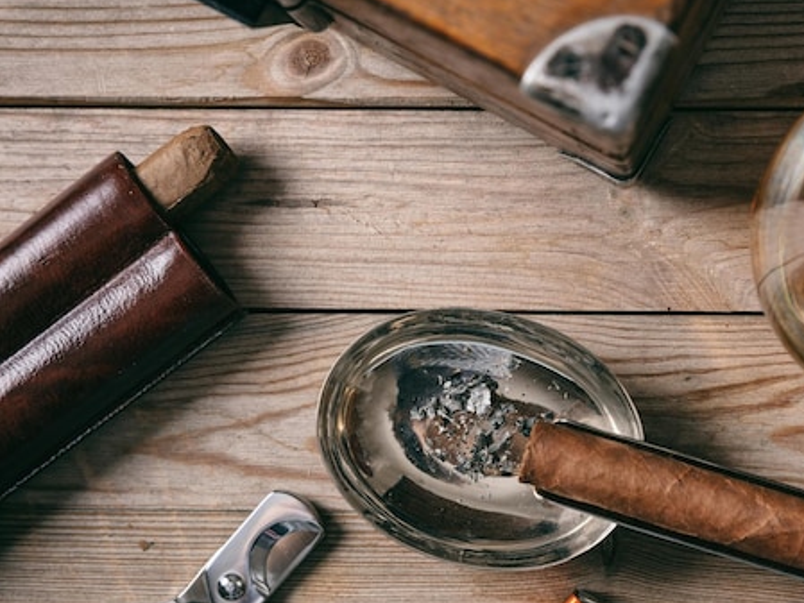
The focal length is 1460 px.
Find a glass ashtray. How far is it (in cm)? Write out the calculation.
Location: (464, 432)
Edges: (321, 396), (640, 435)
Span in the image = sqrt((640 - 321)^2 + (435 - 396)^2) = 321 px
Actual span: about 8.1 cm
Depth = focal length * actual span / span in the image = 1460 * 8.1 / 321 = 36.8 cm
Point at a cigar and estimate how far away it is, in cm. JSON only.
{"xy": [799, 534], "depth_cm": 34.3}
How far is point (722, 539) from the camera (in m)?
0.344
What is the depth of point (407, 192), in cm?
37.0
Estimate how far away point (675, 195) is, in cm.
36.7
